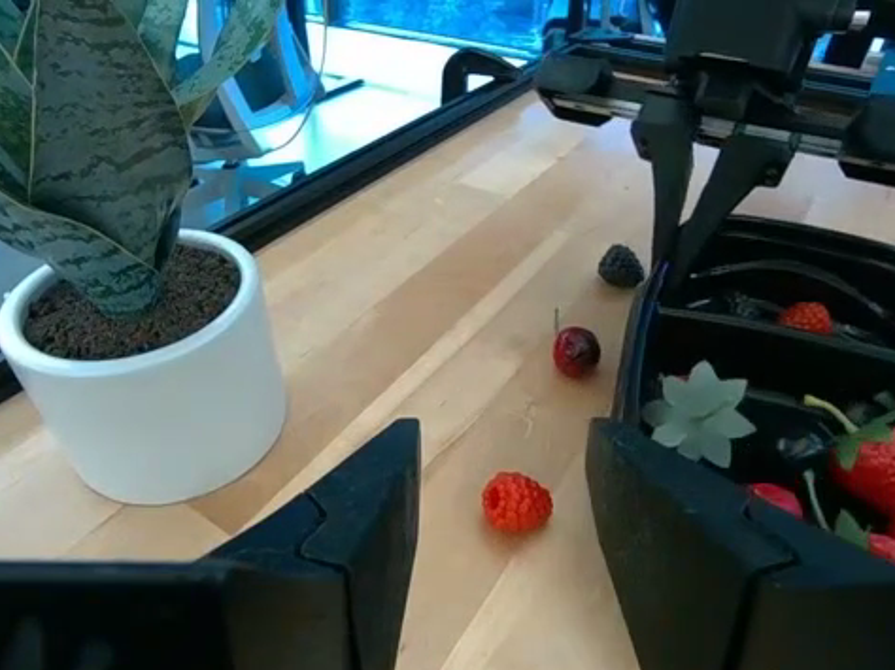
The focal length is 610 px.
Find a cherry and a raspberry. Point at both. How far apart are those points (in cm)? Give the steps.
Cherry: pixel (578, 350), depth ≈ 29.7 cm
Raspberry: pixel (518, 499), depth ≈ 23.0 cm
Difference in the image plane ≈ 6.7 cm
Depth difference = 29.7 - 23.0 = 6.7 cm
Total distance = sqrt(difference in the image plane^2 + depth difference^2) = sqrt(6.7^2 + 6.7^2) = 9.5 cm
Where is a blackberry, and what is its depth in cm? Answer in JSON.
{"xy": [622, 267], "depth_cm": 35.5}
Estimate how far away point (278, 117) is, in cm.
162.4
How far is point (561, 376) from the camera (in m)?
0.302
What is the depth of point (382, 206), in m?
0.430
